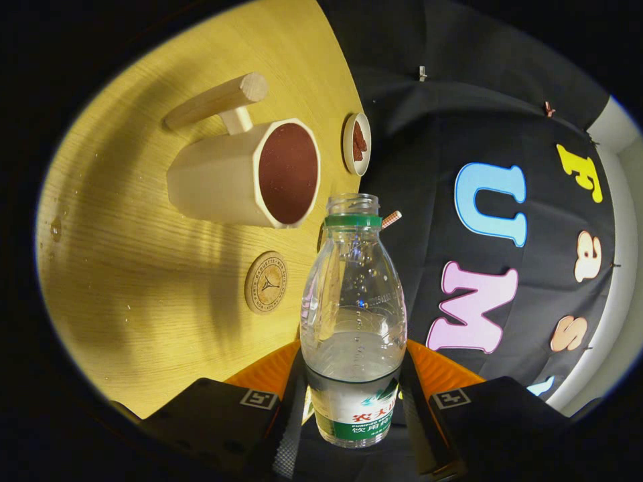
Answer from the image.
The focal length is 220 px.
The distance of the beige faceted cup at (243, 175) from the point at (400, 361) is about 14 cm.
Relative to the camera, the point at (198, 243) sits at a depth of 19 cm.
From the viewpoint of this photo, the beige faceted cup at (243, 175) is 11 cm away.
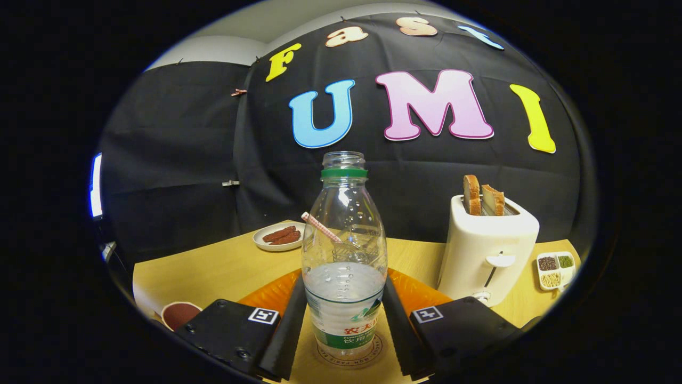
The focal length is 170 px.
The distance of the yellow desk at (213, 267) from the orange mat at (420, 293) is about 49 cm.
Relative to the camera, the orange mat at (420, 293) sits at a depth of 9 cm.
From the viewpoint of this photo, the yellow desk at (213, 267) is 33 cm away.
